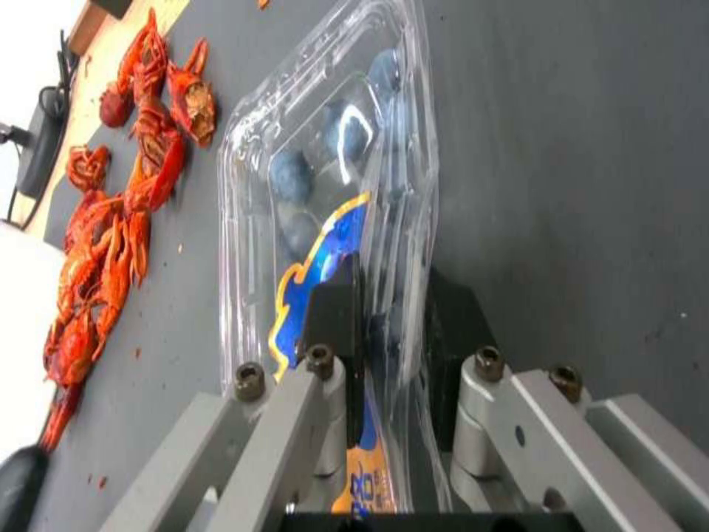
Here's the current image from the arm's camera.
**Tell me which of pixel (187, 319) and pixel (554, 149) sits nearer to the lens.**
pixel (554, 149)

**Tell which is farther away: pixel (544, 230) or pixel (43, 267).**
pixel (43, 267)

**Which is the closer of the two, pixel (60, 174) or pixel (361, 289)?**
pixel (361, 289)

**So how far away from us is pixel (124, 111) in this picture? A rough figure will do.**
about 14 inches

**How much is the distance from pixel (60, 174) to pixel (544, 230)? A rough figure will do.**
about 26 inches

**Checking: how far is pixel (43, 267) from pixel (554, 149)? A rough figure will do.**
about 18 inches

